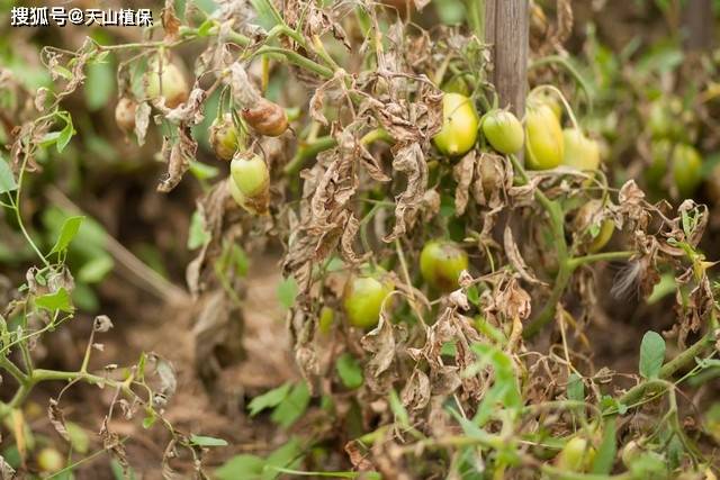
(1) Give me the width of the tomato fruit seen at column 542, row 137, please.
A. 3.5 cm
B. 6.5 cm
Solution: A. 3.5 cm
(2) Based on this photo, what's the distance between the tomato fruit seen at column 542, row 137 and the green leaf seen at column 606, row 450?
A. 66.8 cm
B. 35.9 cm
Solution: B. 35.9 cm
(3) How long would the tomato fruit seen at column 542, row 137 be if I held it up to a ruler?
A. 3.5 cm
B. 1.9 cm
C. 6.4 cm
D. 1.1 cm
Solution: C. 6.4 cm
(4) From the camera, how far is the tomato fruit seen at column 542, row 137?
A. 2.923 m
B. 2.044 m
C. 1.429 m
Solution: C. 1.429 m
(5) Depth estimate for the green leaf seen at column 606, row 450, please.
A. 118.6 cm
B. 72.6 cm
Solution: A. 118.6 cm
